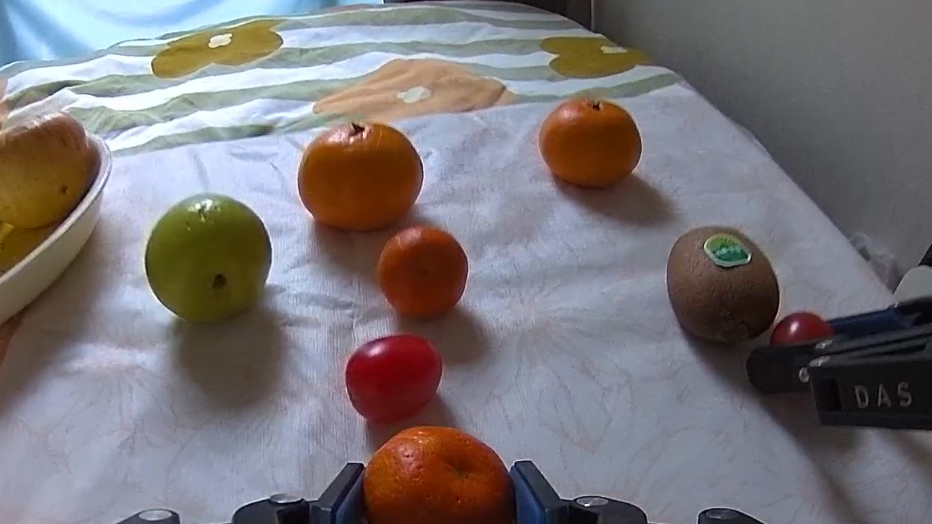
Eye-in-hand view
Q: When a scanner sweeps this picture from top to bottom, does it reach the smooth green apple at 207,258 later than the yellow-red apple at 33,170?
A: yes
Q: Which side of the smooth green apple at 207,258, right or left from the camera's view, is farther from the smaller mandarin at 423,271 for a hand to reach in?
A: left
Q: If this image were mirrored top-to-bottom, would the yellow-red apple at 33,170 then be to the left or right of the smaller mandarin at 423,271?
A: left
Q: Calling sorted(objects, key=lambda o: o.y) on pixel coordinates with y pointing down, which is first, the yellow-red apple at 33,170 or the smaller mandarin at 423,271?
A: the yellow-red apple
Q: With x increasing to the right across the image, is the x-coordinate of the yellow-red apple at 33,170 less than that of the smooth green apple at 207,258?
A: yes
